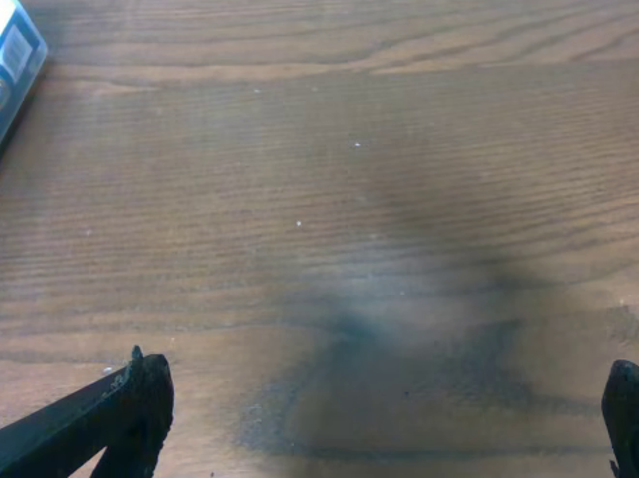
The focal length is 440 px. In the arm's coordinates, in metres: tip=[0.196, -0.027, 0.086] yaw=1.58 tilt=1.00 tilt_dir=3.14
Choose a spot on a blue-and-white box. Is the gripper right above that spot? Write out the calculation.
Blue-and-white box: at (3, 54)
Where the gripper would land: (384, 449)
Gap right in the image ≈ -0.225 m
Gap up in the image ≈ 0.203 m
Image right, in the arm's axes = (cos(yaw), sin(yaw)) = (cos(1.58), sin(1.58)) = (-0.009, 1.000)
Image up, in the arm's axes = (-sin(yaw), cos(yaw)) = (-1.000, -0.009)
Move = gap right × image right + gap up × image up = -0.225 × (-0.009, 1.000) + 0.203 × (-1.000, -0.009) = (-0.201, -0.227) m
Target = tip + move = (0.196, -0.027) + (-0.201, -0.227) = (-0.005, -0.254) m
Length of the move = √((-0.201)² + (-0.227)²) = 0.303 m
Lined up (within 0.02 m)? 0.303 ≥ 0.02, so no
